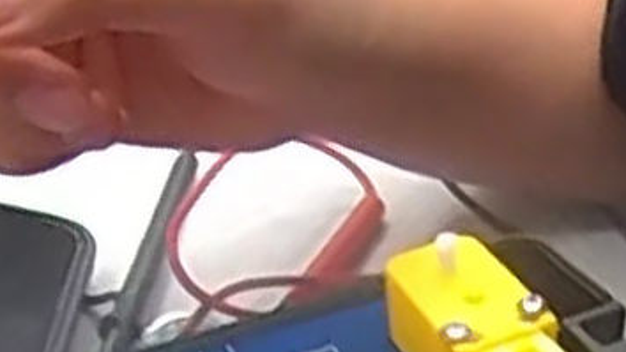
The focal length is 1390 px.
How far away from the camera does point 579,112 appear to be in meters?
0.365

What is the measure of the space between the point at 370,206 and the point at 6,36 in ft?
0.589

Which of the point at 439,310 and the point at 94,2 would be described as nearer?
the point at 94,2

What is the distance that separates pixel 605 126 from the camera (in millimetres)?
370

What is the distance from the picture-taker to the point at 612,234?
394 mm

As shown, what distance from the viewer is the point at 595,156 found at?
371mm

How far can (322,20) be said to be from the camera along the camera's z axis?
288mm

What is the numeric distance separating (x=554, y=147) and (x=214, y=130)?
0.095 metres

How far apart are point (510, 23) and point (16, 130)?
13.7 cm

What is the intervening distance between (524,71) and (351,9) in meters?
0.071

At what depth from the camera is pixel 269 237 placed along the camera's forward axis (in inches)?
15.57

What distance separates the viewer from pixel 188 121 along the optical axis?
31.7cm

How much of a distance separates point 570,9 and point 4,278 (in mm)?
165

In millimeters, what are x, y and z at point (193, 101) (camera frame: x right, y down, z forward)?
(-27, -17, 308)

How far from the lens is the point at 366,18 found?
0.306 metres

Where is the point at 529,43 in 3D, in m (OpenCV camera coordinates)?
(0.056, -0.034, 0.356)

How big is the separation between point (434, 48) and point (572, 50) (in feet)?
0.175

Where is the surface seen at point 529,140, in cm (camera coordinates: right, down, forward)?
(5.6, -0.9, 35.9)

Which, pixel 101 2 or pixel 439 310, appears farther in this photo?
pixel 439 310

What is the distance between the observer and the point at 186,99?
0.308 metres
